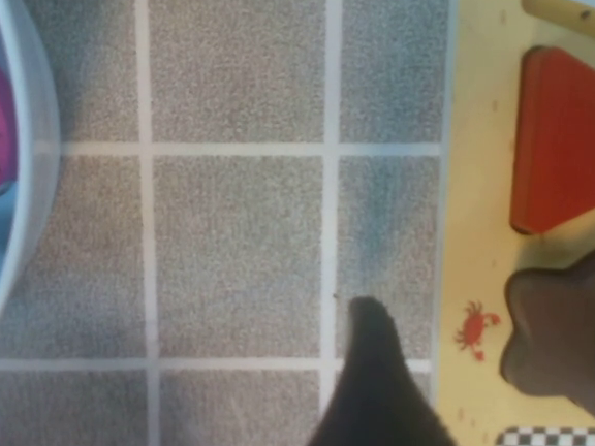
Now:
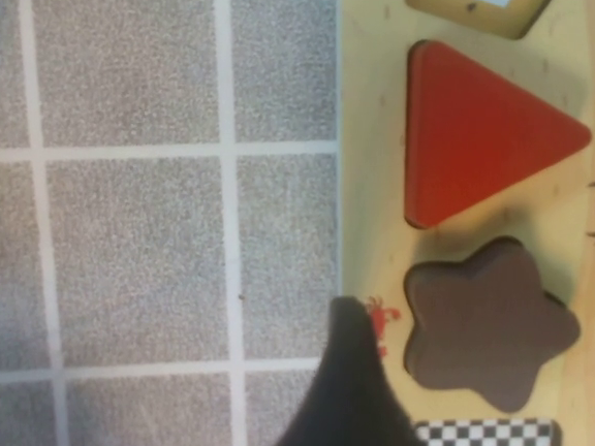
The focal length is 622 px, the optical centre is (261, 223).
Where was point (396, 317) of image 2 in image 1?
[495, 322]
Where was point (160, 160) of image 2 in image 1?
[263, 158]
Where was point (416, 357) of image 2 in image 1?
[516, 363]
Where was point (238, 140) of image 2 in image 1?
[341, 141]
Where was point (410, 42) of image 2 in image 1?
[525, 48]
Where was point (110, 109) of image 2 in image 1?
[217, 107]
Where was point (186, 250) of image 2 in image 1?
[283, 247]
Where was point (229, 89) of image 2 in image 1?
[336, 89]
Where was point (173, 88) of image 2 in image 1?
[280, 87]
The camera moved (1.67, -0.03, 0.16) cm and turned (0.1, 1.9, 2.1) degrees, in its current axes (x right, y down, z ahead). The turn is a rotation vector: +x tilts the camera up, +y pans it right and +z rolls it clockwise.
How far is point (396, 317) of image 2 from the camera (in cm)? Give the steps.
In image 1: (495, 322)
Lens distortion: small
Without the rotation = (495, 322) rotated by (-0.1, -1.9, -2.1) degrees = (475, 314)
Parallax in x = 475 - 396 = 79 px
Pixels from centre = 475 - 261 = 214 px
Depth = (focal length · move right - pixels from centre · move ahead) / parallax = (622 · 1.67 - 214 · 0.16) / 79 = (1038.74 - 34.24) / 79 = 1004.5 / 79 = 12.7 cm
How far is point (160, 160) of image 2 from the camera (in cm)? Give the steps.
In image 1: (263, 158)
Lens distortion: small
Without the rotation = (263, 158) rotated by (-0.1, -1.9, -2.1) degrees = (240, 159)
Parallax in x = 240 - 160 = 80 px
Pixels from centre = 240 - 261 = -21 px
Depth = (focal length · move right - pixels from centre · move ahead) / parallax = (622 · 1.67 - (-21) · 0.16) / 80 = (1038.74 - (-3.36)) / 80 = 1042.1 / 80 = 13.0 cm
